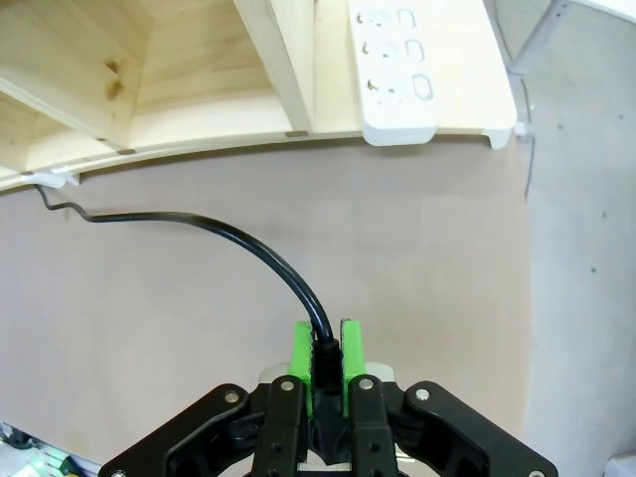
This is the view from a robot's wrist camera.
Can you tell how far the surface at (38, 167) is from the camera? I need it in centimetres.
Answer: 35.5 cm.
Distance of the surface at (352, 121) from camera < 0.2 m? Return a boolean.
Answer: False
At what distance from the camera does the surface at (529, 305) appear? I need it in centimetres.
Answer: 34.7 cm.
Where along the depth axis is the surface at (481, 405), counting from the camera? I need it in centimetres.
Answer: 34.3 cm.
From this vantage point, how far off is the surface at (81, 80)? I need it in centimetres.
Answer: 24.8 cm.
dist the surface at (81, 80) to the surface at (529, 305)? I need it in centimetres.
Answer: 50.3 cm.
